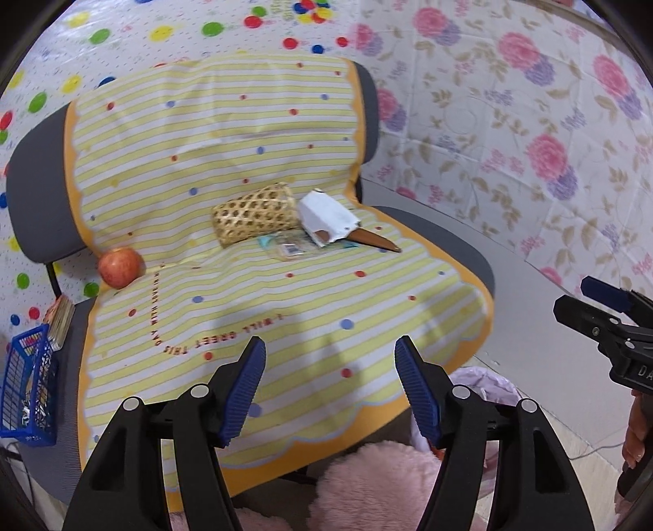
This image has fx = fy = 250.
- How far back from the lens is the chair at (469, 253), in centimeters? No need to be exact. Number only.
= 40
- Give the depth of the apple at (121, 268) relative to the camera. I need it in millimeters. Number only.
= 305
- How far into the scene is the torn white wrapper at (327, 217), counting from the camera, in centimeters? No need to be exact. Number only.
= 42
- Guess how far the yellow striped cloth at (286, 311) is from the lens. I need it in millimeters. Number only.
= 284
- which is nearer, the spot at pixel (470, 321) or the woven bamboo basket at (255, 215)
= spot at pixel (470, 321)
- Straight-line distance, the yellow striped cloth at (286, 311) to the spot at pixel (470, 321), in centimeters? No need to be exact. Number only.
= 24
